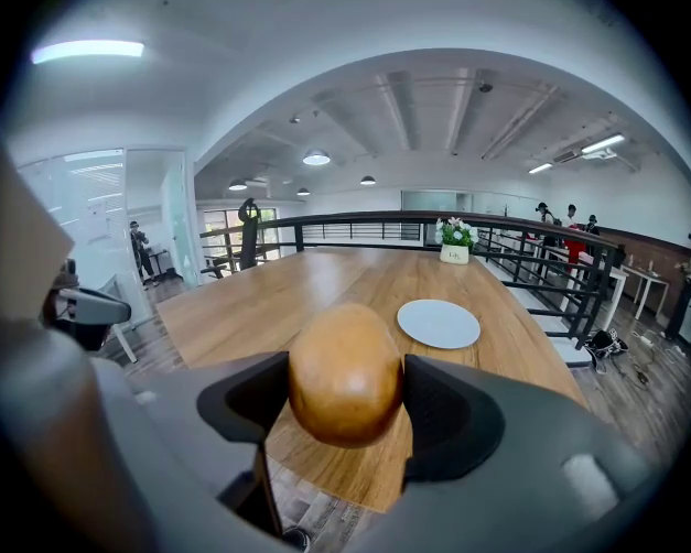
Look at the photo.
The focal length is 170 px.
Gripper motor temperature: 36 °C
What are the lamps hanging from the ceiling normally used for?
They are used to light up the room.
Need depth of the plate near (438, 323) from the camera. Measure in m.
0.29
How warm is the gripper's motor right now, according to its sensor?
The gripper motor is at 36 °C.
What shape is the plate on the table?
The plate is round.
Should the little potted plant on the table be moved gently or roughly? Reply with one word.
Gently
